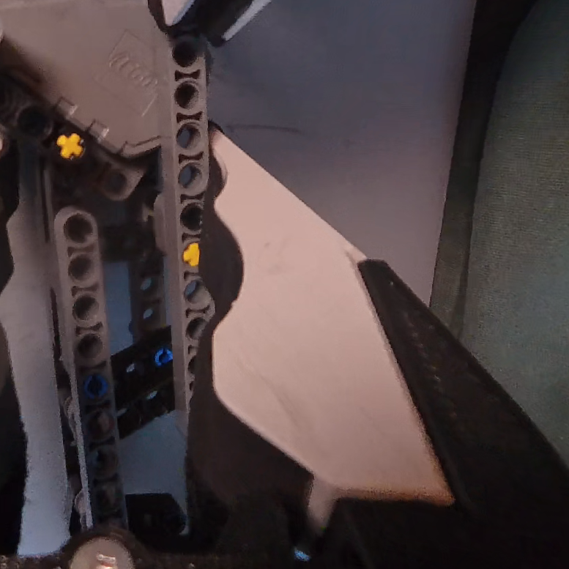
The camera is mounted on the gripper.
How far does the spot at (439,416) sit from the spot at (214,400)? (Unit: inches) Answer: approx. 1.1 in
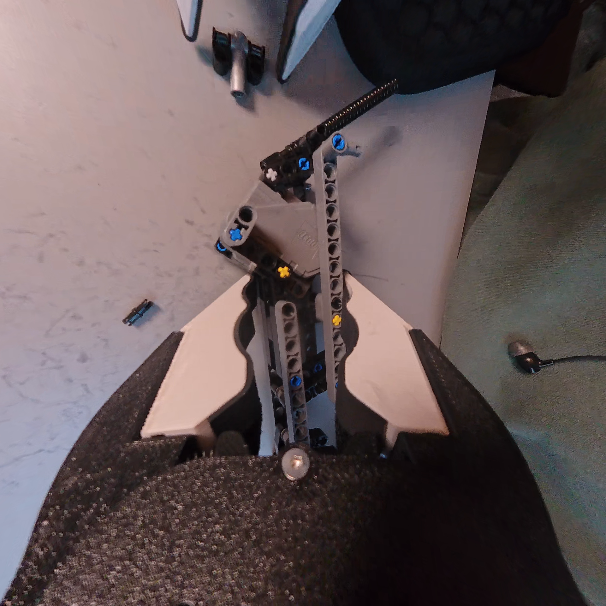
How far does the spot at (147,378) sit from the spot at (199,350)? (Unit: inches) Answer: approx. 0.7 in
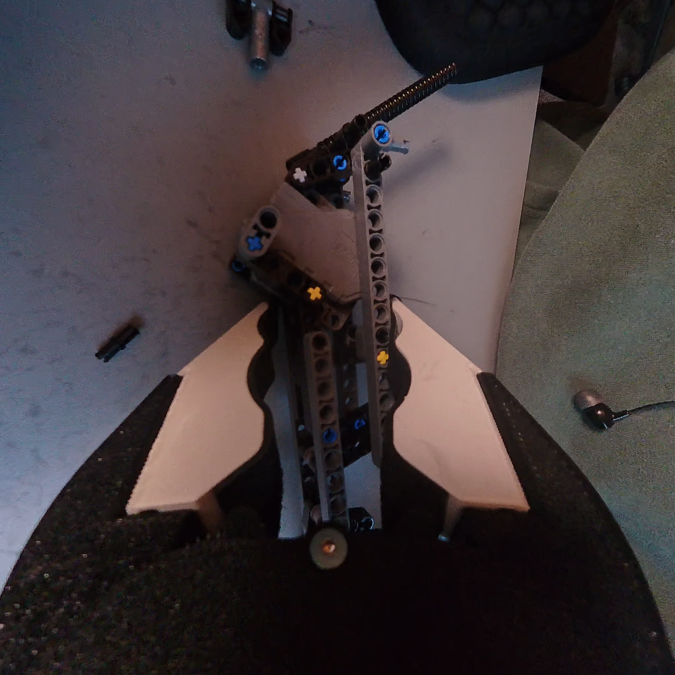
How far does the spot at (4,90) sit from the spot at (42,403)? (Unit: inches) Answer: approx. 4.0 in
